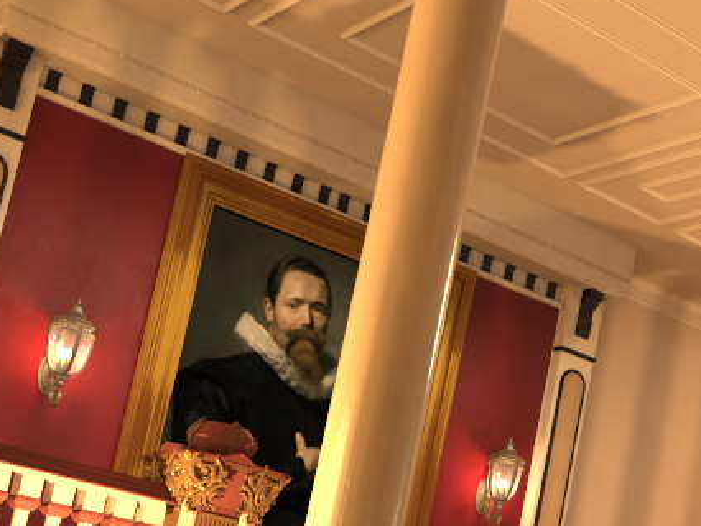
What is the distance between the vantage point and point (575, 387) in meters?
11.9

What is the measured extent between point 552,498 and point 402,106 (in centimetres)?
666

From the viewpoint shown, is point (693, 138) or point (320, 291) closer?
point (693, 138)

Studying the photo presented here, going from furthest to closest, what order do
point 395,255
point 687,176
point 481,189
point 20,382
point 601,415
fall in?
1. point 601,415
2. point 481,189
3. point 687,176
4. point 20,382
5. point 395,255

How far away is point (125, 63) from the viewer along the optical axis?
9917mm

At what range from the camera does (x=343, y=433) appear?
203 inches

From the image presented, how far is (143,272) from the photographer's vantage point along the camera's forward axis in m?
10.1

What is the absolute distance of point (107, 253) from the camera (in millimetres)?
10040

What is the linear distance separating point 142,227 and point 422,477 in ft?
9.14

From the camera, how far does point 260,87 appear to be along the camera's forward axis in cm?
1038

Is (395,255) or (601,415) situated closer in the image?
(395,255)

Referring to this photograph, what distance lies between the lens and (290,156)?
10.6 m

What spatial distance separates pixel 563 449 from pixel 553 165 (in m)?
2.44

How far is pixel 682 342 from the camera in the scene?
1305 cm

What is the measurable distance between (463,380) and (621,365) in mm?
1940

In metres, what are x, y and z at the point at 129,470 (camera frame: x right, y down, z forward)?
(-1.45, 1.39, 9.80)

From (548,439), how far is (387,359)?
6.69 metres

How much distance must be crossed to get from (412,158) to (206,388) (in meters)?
5.10

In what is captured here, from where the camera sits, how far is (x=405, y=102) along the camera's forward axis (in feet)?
18.2

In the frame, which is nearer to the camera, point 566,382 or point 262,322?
point 262,322

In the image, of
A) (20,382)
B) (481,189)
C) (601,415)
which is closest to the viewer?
(20,382)

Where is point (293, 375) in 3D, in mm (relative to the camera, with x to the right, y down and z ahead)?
(-398, 821, 10594)

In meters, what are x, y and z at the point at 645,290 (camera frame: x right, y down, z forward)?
(2.65, 0.22, 12.86)
